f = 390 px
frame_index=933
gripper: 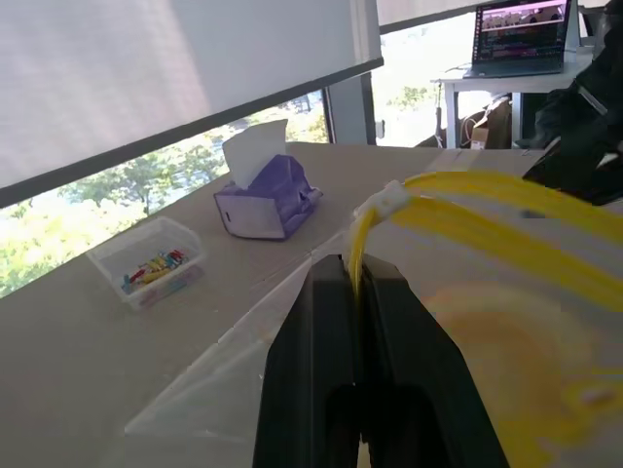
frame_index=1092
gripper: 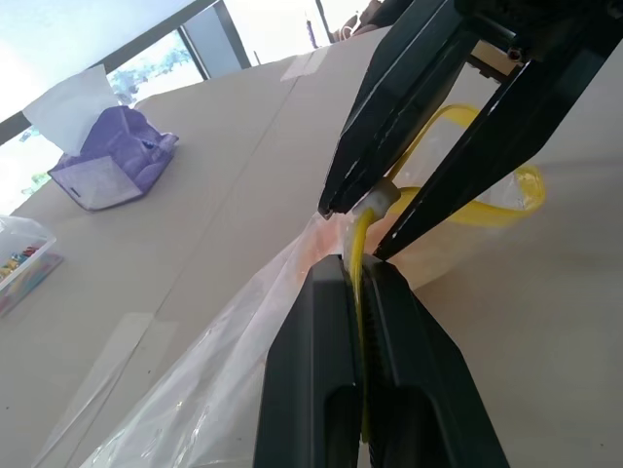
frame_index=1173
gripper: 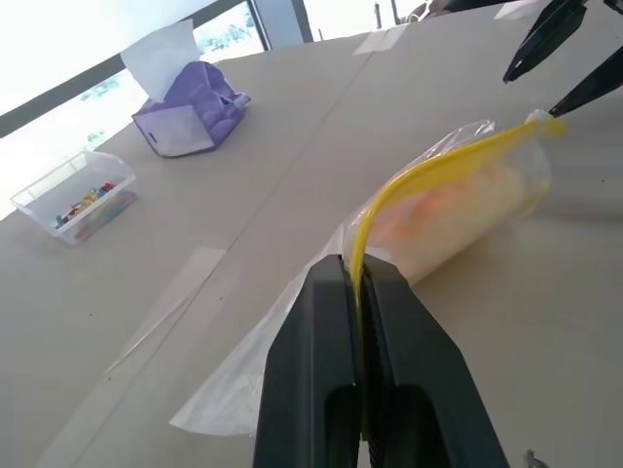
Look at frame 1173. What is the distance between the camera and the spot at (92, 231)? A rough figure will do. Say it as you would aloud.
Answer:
sixteen inches
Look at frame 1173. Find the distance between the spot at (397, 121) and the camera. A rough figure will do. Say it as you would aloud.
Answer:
fourteen inches
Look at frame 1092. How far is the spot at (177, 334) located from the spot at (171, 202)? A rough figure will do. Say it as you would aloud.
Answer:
seven inches
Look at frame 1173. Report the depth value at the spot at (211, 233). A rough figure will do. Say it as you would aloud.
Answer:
thirteen inches
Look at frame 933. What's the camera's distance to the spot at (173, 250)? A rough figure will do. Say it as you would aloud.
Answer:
eighteen inches
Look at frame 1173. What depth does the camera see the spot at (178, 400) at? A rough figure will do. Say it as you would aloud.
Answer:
eight inches
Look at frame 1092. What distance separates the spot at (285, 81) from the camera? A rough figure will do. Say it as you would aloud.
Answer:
twenty-one inches
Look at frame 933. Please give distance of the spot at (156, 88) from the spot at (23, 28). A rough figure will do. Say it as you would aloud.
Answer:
nine inches
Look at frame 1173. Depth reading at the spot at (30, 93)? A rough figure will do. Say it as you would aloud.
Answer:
twenty-six inches
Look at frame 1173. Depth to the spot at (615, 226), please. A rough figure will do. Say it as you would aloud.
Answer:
eight inches
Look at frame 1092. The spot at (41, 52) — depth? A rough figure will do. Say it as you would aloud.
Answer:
twenty-nine inches
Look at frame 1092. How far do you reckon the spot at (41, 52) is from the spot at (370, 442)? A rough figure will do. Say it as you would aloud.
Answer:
thirty-seven inches
